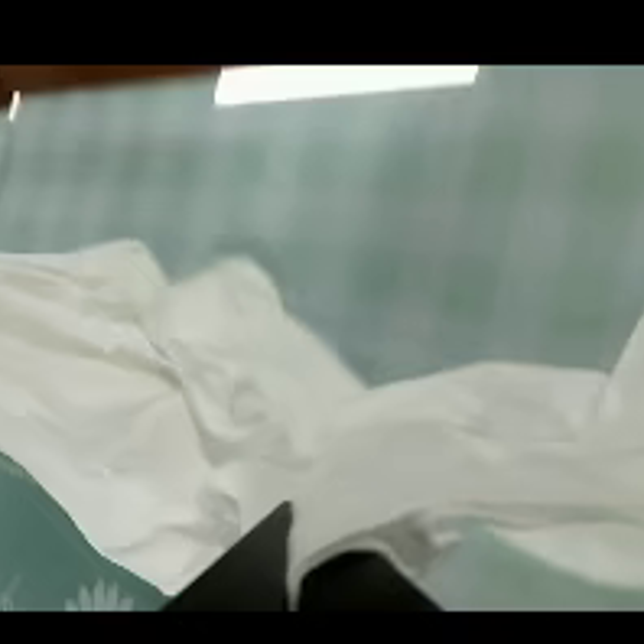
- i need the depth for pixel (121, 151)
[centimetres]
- 72.0 centimetres.
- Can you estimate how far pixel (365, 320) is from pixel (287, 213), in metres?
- 0.118 metres.
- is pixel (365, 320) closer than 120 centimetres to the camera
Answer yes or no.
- Yes.
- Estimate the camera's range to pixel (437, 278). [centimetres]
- 51.9 centimetres.
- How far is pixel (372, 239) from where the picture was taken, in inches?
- 21.7 inches.
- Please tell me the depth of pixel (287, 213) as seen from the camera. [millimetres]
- 597 millimetres.
